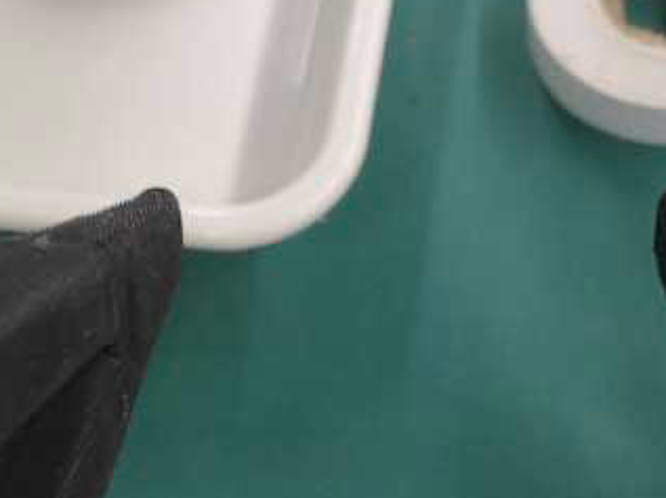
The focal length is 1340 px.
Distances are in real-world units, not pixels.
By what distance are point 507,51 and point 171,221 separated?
0.745ft

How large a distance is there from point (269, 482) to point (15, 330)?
218 mm

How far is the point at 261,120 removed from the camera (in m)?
0.37

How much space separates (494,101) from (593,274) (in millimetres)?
58

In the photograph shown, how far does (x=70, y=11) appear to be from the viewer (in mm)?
393

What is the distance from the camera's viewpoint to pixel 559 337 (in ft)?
1.10

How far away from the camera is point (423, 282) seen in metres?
0.34

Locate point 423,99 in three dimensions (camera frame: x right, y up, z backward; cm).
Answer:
(2.5, 4.1, -37.0)

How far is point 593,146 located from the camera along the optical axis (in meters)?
0.36

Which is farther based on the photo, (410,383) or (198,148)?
(198,148)

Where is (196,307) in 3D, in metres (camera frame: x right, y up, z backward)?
(-0.035, -0.015, -0.348)

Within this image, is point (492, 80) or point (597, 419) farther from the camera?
point (492, 80)

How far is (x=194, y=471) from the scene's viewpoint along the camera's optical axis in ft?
1.08

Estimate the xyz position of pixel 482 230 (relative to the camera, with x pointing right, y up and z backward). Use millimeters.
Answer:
(39, 5, -350)

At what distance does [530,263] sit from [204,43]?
0.12 meters

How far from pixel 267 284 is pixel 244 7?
0.09m

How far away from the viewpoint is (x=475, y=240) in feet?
1.15

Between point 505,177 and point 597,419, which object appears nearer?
point 597,419

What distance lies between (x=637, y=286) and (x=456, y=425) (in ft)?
0.19

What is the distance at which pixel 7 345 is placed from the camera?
4.40 inches

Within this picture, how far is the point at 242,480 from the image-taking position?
326 millimetres
